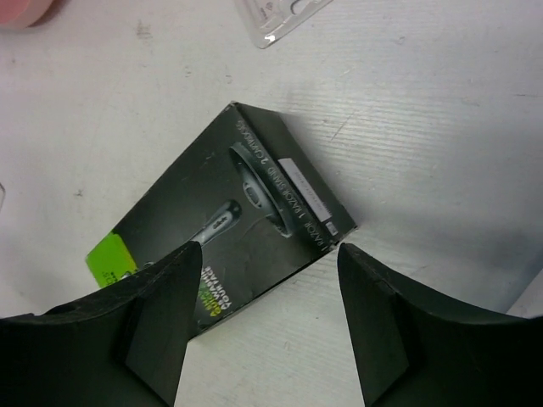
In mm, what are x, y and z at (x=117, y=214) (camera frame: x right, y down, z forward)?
(-143, 12, 313)

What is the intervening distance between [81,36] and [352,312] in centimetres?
33.4

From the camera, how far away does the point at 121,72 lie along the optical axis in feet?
0.941

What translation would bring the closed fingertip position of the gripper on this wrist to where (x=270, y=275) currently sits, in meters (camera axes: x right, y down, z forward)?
(0.003, 0.021, 0.031)

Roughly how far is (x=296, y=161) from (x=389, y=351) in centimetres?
12.7

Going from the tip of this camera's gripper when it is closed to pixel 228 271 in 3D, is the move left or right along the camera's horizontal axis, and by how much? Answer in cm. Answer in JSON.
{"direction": "left", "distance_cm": 2.1}

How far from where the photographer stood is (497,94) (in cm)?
16.9

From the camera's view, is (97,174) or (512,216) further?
(97,174)

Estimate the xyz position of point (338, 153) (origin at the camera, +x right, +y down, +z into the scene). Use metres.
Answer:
(0.044, -0.031, 0.210)

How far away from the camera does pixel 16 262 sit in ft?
1.343

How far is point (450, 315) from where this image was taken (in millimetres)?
65

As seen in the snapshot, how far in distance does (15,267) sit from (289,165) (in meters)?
0.413

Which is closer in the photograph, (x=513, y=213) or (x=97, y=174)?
(x=513, y=213)

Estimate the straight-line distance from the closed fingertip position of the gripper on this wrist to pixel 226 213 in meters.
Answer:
0.047

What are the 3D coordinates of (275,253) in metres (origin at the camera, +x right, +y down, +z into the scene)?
(0.003, 0.027, 0.178)

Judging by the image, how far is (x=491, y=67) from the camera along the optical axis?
0.554 ft

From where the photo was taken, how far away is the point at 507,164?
0.561ft

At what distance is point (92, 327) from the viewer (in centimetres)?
6.2

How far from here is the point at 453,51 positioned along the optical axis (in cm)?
17.5

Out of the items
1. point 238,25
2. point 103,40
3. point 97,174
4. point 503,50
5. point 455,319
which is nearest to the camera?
point 455,319

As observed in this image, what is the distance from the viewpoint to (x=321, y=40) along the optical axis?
0.675ft

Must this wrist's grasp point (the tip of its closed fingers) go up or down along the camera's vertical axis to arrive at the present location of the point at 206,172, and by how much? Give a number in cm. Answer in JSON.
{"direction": "up", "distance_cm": 3.6}

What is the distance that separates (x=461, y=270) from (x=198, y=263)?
0.146 meters

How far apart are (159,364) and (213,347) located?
19.8 centimetres

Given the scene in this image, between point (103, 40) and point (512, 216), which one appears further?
point (103, 40)

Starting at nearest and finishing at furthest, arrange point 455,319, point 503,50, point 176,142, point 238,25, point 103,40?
1. point 455,319
2. point 503,50
3. point 238,25
4. point 176,142
5. point 103,40

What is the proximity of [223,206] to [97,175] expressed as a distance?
0.630ft
